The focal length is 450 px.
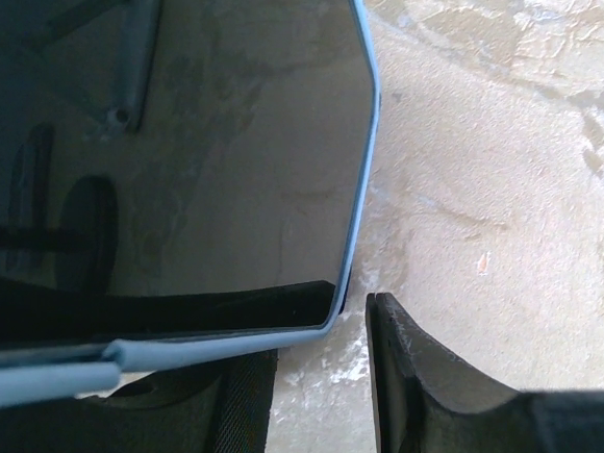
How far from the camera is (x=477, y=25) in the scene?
164 mm

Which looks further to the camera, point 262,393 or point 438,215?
point 438,215

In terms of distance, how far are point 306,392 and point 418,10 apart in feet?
0.470

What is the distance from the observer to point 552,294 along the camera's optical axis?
0.178 metres

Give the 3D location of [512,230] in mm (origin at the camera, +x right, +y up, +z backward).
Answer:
(86, -2, -173)

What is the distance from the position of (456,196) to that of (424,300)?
0.042 m

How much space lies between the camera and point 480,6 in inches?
6.45

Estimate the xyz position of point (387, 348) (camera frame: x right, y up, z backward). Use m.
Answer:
(0.020, -0.028, -0.102)

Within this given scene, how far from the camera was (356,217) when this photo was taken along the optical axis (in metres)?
0.159

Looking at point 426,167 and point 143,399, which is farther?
point 426,167

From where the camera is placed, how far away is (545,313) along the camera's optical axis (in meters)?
0.178

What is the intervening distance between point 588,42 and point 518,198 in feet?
0.245

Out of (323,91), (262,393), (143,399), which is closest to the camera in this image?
(143,399)

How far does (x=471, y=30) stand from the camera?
16.4 centimetres

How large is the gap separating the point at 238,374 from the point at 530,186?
0.459 ft

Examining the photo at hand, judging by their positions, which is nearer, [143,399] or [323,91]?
[143,399]

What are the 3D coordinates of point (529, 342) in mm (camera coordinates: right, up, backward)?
(96, -49, -178)

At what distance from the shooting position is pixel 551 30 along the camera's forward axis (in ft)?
0.560

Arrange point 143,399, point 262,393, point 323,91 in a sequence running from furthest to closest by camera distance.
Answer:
point 323,91 > point 262,393 > point 143,399

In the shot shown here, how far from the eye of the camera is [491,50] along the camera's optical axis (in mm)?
166

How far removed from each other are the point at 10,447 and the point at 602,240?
212 mm

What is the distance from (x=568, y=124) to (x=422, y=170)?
0.071 m

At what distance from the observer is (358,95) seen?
159 millimetres
